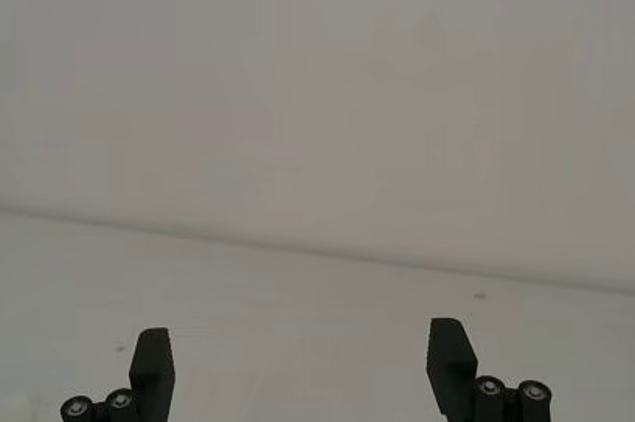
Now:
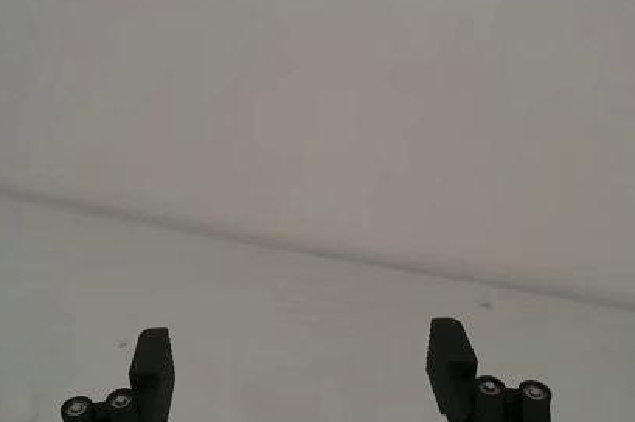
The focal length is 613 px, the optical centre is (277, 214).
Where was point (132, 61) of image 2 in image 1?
[123, 66]
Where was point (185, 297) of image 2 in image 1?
[182, 298]
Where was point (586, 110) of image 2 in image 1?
[576, 100]
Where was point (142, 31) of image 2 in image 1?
[132, 36]
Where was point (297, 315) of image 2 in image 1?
[294, 313]
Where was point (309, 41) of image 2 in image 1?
[299, 40]
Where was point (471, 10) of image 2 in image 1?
[458, 3]
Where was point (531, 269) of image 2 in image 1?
[528, 260]
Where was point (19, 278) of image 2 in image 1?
[16, 285]
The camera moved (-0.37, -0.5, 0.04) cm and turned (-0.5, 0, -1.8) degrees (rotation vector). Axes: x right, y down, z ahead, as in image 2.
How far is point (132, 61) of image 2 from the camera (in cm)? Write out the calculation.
Same point in image 1: (123, 66)
Lens distortion: small
With the camera's turn undone = (123, 66) rotated by (0.5, 0, 1.8) degrees = (127, 56)
Disparity in x = 127 - 132 = -5 px, too small to triangulate
Depth ≈ 51.0 cm
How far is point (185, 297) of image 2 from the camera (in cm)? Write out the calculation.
Same point in image 1: (182, 298)
Lens distortion: small
With the camera's turn undone = (182, 298) rotated by (0.5, 0, 1.8) degrees = (180, 290)
Disparity in y = 290 - 297 = -7 px, too small to triangulate
Depth ≈ 44.5 cm
